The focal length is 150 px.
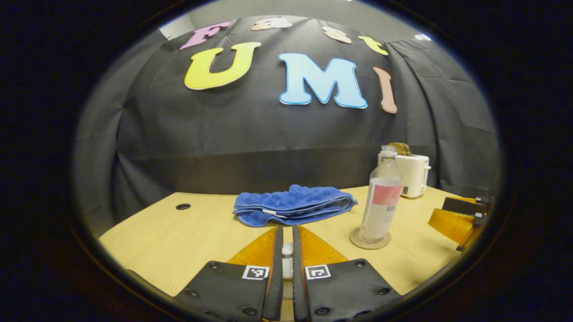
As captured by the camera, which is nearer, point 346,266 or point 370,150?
point 346,266

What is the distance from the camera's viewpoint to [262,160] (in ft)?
1.767

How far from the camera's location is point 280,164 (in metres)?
0.549

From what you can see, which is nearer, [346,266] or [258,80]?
[346,266]

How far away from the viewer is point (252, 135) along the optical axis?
20.35 inches

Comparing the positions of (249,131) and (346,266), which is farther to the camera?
(249,131)

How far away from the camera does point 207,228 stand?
0.971 feet

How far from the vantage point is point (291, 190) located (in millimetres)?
473

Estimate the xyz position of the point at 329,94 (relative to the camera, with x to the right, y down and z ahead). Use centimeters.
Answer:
(18.1, -33.0, 51.1)

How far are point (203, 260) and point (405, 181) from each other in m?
0.645

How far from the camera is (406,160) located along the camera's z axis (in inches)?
15.21

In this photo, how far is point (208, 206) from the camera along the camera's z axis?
43.7 cm

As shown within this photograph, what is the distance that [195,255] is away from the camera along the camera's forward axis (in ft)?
0.592

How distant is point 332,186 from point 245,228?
16.13 inches

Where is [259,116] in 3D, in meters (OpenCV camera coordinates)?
(-0.101, -0.207, 0.510)

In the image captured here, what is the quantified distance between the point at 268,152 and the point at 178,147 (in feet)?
1.279

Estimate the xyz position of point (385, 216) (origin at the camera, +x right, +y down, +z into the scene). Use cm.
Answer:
(17.4, 10.3, 19.0)

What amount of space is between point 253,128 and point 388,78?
83.1 centimetres

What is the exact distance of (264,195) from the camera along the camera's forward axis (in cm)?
44.8

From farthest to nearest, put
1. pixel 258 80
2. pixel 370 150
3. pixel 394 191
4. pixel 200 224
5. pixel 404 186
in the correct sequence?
1. pixel 370 150
2. pixel 258 80
3. pixel 404 186
4. pixel 200 224
5. pixel 394 191

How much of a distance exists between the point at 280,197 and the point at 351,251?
0.294m

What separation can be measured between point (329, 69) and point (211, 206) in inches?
31.68

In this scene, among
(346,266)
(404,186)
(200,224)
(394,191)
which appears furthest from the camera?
(404,186)
